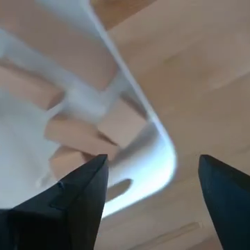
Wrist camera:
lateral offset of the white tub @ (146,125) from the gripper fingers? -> The left/right gap between the gripper fingers and the white tub @ (146,125) measures 2 mm to the left.
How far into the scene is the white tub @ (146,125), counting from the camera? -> The white tub @ (146,125) sits 208 mm from the camera.
